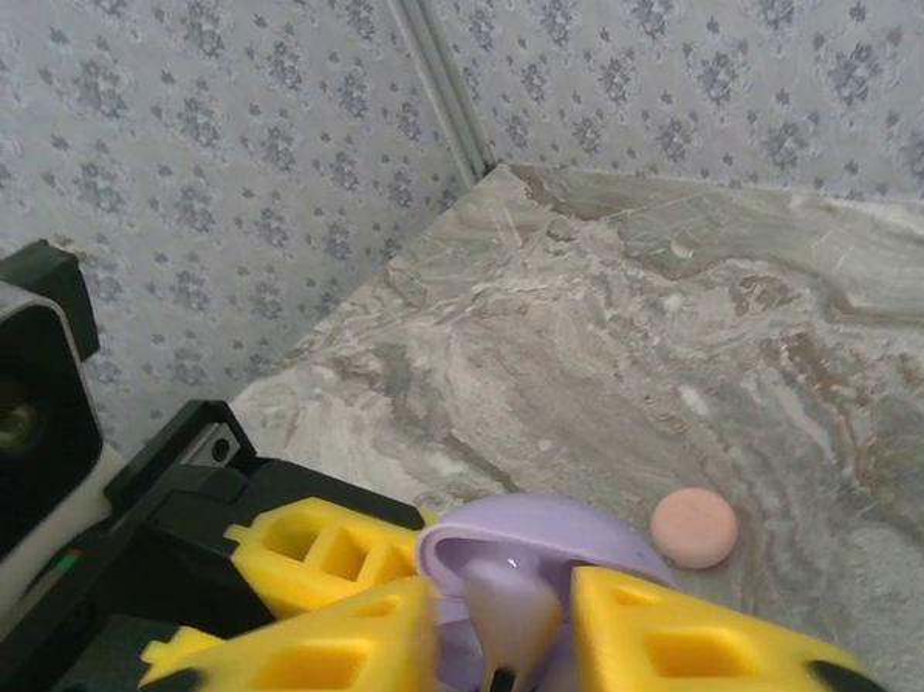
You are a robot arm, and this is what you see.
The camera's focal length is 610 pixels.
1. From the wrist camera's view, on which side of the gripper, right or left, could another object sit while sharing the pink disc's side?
Right
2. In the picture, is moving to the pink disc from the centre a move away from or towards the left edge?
Away from
